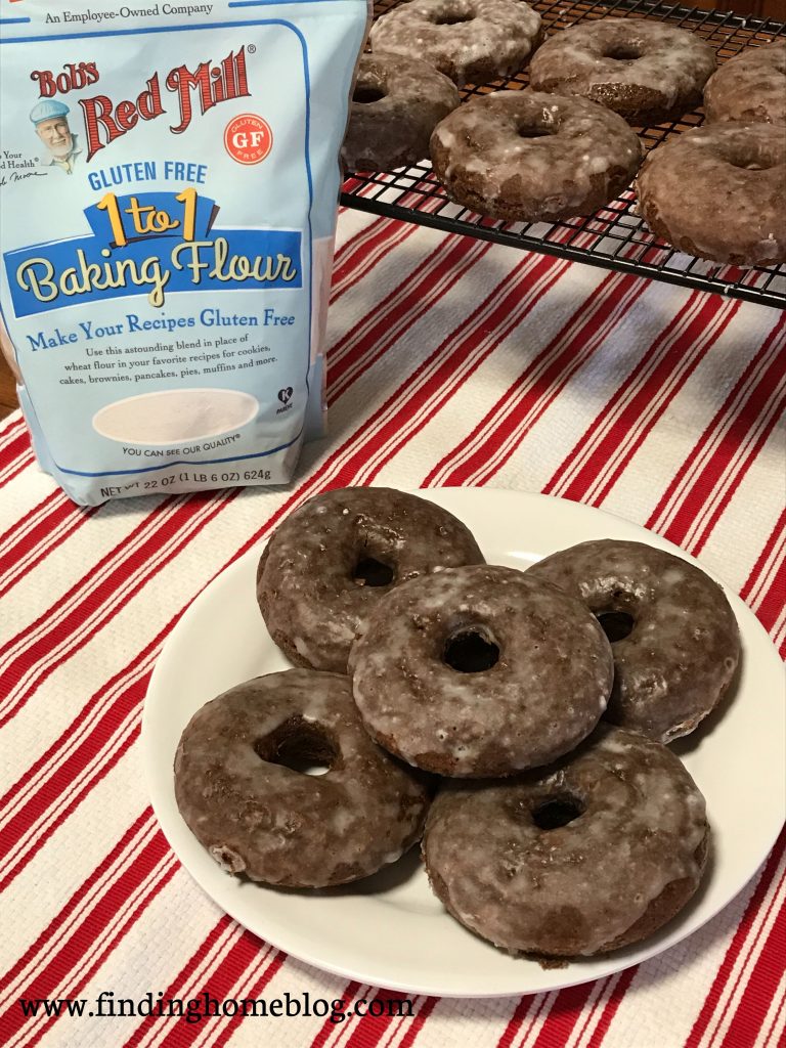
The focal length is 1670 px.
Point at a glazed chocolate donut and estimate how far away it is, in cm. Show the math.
Position in the image: (571, 848)
Edge pixels: (431, 882), (705, 818)
Size in the image = √((705 - 431)² + (882 - 818)²) = 281 px
Actual size ≈ 8.1 cm
Distance = focal length · actual size / size in the image = 1670 · 8.1 / 281 = 48.1 cm
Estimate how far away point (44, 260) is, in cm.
62.9
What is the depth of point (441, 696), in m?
0.486
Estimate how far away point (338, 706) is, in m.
0.521
